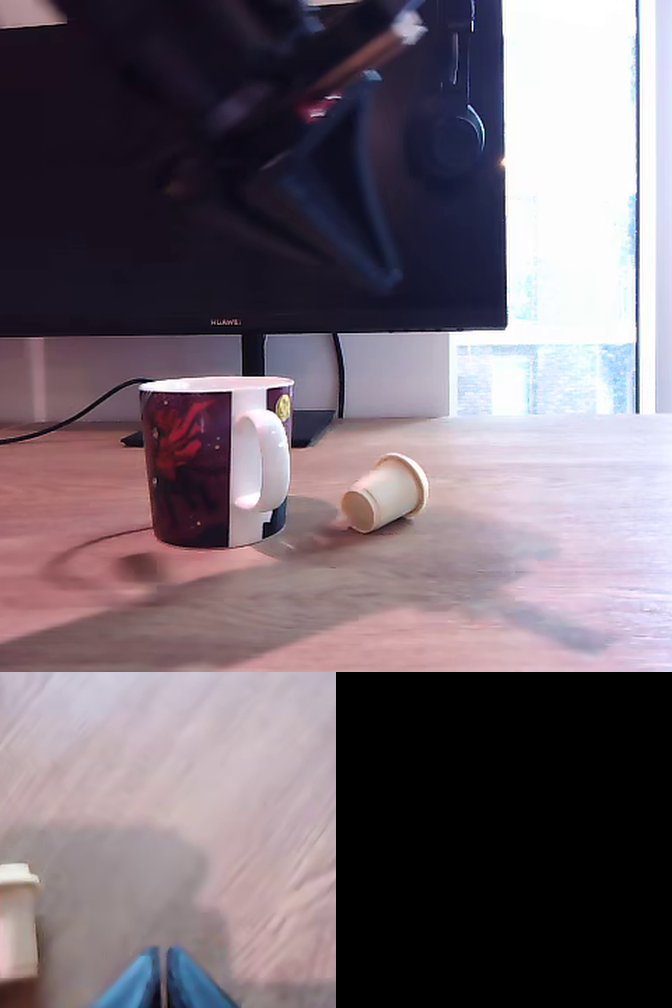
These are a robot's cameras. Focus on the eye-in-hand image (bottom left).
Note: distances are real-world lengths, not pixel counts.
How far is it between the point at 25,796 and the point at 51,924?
0.064 m

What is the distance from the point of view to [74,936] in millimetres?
264

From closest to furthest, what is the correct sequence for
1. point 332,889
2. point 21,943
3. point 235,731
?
point 21,943 < point 332,889 < point 235,731

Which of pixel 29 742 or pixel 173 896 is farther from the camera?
pixel 29 742

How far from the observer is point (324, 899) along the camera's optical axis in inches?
11.08

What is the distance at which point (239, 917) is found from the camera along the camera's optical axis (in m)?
0.274

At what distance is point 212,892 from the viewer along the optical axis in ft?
0.912

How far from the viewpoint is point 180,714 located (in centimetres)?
31.7

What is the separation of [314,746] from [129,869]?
11.5 centimetres

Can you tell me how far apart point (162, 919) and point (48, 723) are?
0.117m

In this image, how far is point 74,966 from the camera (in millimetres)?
259

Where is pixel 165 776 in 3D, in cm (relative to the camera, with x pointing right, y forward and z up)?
(-0.1, 30.1, 3.1)

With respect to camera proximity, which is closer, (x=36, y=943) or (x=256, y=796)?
(x=36, y=943)

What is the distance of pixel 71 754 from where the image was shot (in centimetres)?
30.2

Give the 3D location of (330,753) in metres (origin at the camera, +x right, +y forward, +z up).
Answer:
(0.080, 0.315, 0.043)

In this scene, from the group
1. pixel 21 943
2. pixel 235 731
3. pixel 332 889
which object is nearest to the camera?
pixel 21 943

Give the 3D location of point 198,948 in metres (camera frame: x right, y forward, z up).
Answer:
(0.013, 0.267, -0.046)

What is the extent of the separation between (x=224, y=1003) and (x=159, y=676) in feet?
0.819

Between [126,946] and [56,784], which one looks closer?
[126,946]

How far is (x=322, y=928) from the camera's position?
27.6cm

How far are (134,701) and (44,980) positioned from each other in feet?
0.486

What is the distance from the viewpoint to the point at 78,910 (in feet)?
0.883

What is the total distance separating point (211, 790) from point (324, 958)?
92 mm
